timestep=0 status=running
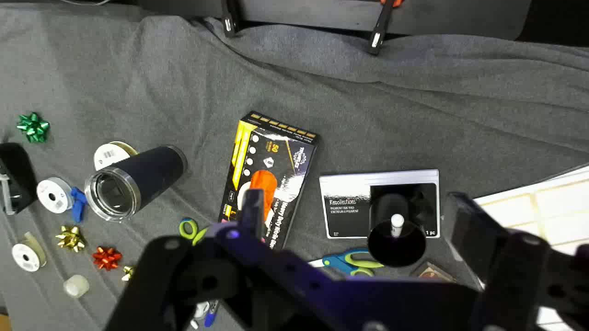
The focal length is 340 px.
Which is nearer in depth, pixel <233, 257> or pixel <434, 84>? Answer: pixel <233, 257>
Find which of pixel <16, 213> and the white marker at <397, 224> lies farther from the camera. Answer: pixel <16, 213>
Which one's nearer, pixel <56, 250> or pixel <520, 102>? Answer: pixel <520, 102>
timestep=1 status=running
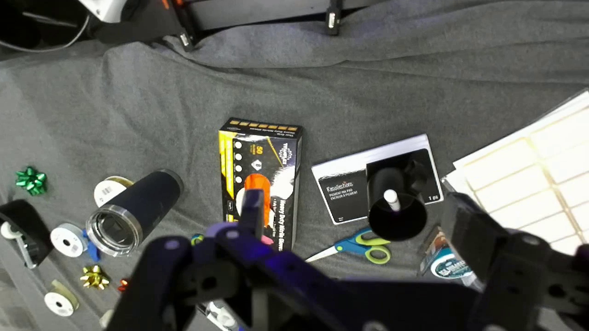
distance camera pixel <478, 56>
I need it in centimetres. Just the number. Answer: 49.3
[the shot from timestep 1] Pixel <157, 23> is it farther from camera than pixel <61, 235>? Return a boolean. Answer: false
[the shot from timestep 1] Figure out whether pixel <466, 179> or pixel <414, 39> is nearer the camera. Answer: pixel <414, 39>
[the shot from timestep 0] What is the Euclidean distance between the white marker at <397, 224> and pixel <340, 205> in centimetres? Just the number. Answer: 18.0
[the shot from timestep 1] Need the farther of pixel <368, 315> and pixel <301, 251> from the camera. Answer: pixel <301, 251>
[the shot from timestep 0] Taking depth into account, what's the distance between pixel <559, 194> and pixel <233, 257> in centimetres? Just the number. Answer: 61.4
